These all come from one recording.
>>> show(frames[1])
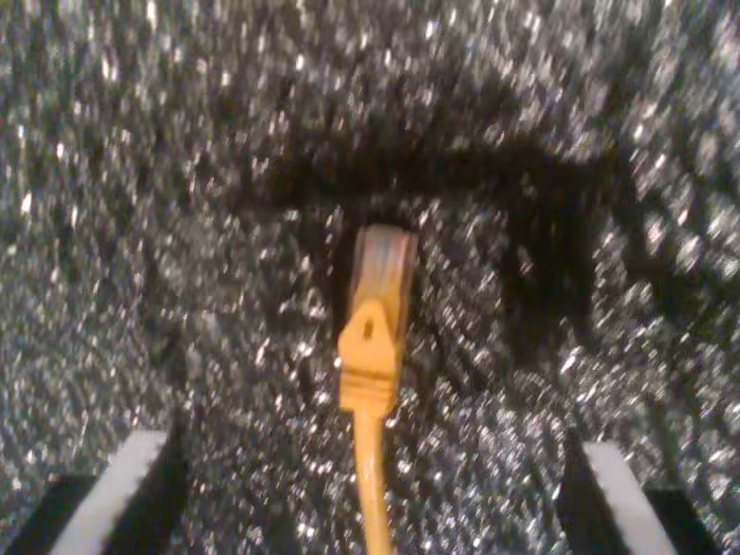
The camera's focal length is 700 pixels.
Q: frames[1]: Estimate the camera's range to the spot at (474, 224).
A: From where the picture was taken, the spot at (474, 224) is about 14.1 centimetres away.
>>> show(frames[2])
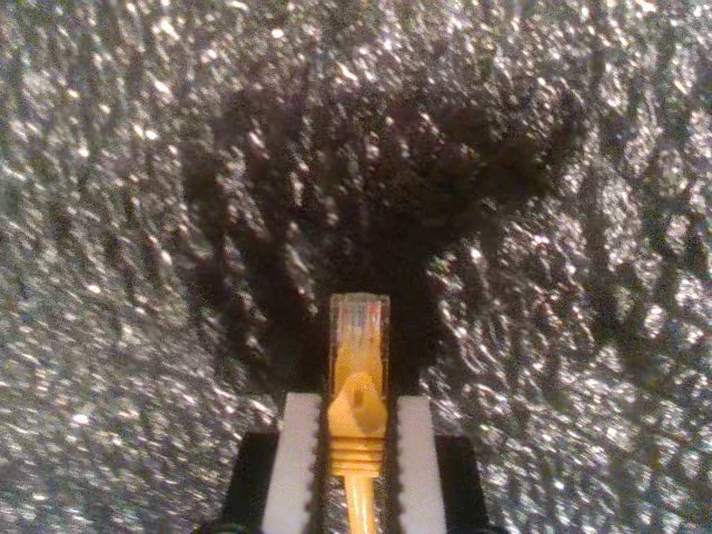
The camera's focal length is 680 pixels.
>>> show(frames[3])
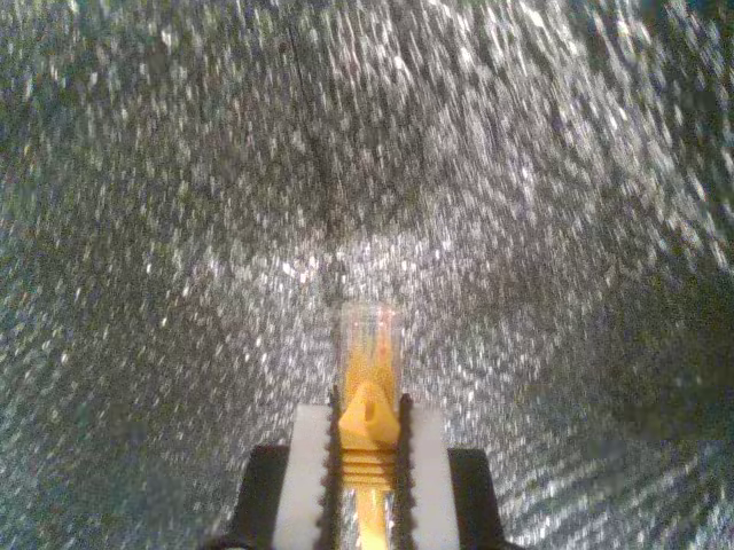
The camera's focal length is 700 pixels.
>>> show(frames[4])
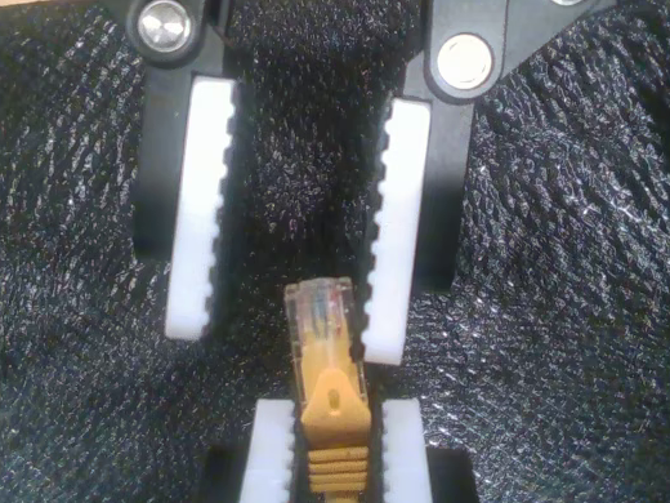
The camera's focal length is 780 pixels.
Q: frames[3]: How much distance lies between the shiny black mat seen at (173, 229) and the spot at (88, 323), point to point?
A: A string stretched from the shiny black mat seen at (173, 229) to the spot at (88, 323) would measure 5.4 centimetres.
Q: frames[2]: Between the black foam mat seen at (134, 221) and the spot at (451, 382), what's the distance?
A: The Euclidean distance from the black foam mat seen at (134, 221) to the spot at (451, 382) measures 7.1 centimetres.
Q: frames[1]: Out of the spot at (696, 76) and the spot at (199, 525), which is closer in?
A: Between the spot at (199, 525) and the spot at (696, 76), the nearer to the camera turns out to be the spot at (696, 76).
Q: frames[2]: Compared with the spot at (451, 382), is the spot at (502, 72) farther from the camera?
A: nope
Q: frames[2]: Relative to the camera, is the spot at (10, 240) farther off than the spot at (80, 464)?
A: nope
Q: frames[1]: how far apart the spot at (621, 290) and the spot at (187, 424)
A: A straight line from the spot at (621, 290) to the spot at (187, 424) would be 9.9 centimetres long.
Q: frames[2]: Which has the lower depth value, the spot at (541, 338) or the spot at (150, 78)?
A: Weighing the spot at (541, 338) against the spot at (150, 78) for camera distance, the nearer is the spot at (150, 78).
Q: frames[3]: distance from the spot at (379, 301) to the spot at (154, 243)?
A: distance from the spot at (379, 301) to the spot at (154, 243) is roughly 9.7 centimetres
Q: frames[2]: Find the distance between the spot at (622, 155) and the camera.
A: Relative to the camera, the spot at (622, 155) sits at a depth of 12.5 centimetres.
